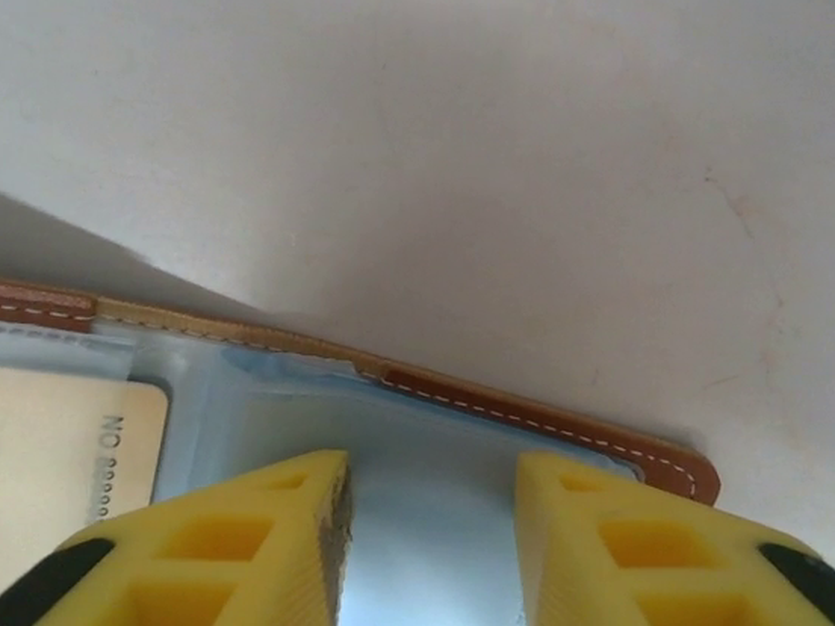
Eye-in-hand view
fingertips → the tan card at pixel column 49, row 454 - 6 cm
